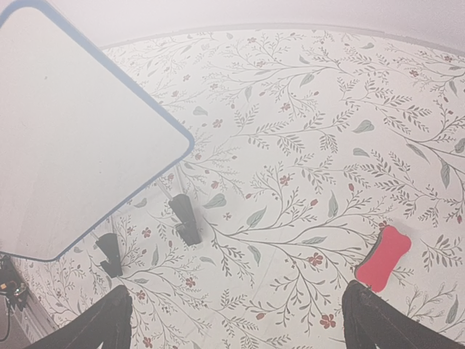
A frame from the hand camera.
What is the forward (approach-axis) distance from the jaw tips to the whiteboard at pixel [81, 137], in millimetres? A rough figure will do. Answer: about 103 mm
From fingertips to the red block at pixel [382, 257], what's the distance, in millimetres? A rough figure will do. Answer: about 206 mm
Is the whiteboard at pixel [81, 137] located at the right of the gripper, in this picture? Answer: no
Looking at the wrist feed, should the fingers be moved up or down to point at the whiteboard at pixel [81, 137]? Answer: up
